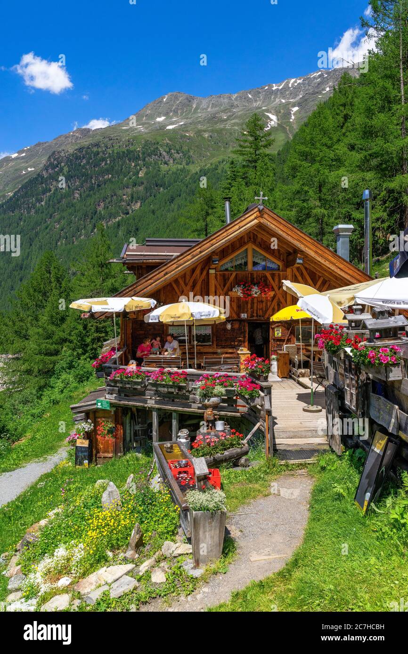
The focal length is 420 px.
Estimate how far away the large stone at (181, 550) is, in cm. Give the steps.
Edge pixels: (172, 554), (192, 550)
Physical size ≈ 36.1 cm
Size in the image = √((192 - 172)² + (554 - 550)²) = 20 px
Distance = focal length · physical size / size in the image = 420 · 36.1 / 20 = 758.1 cm
